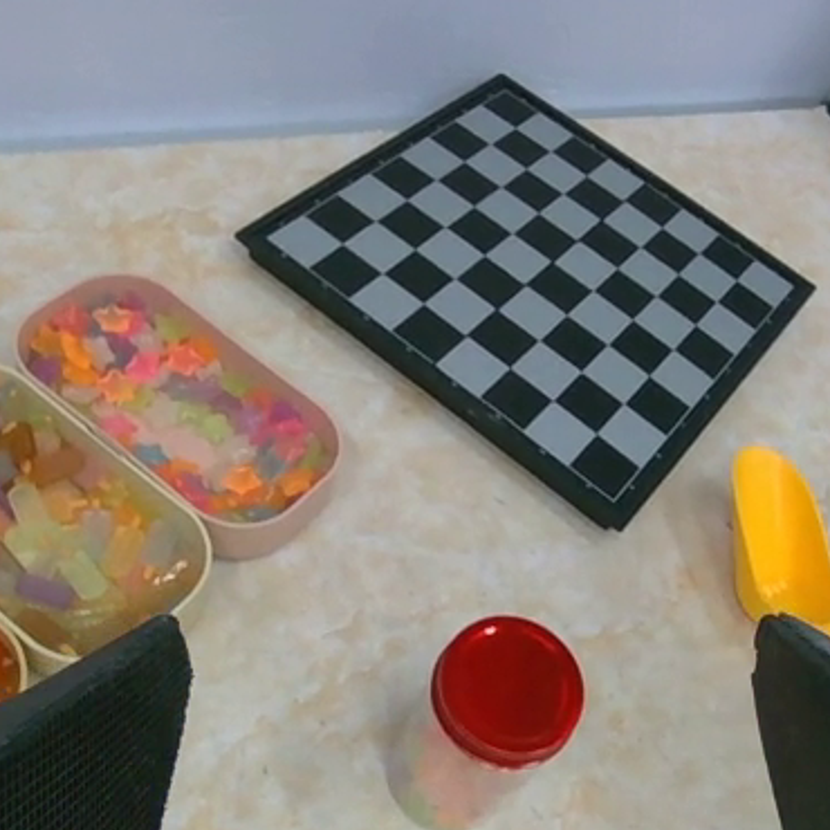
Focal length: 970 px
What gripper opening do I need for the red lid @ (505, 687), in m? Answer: It measures about 0.062 m.
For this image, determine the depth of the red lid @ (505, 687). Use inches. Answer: Roughly 15.8 in from the viewpoint.
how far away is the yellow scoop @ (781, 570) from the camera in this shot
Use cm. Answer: Depth: 58.4 cm.
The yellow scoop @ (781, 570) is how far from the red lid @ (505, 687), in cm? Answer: The distance is about 25.4 cm.
